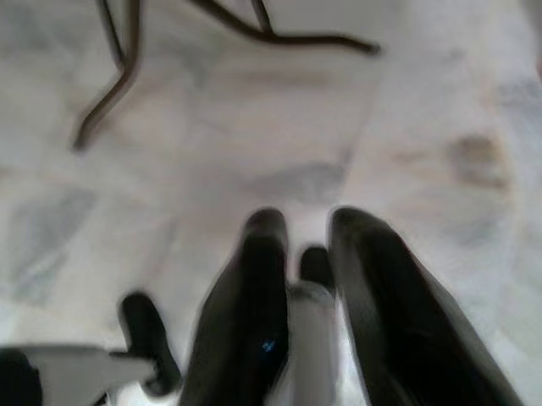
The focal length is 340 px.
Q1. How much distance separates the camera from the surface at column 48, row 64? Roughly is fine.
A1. Somewhere near 84 cm.

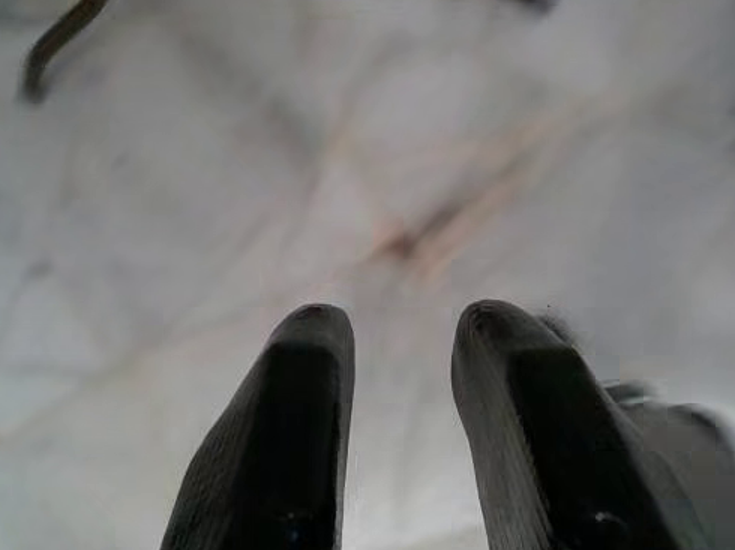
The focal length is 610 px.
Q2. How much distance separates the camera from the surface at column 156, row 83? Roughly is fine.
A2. Somewhere near 79 cm.

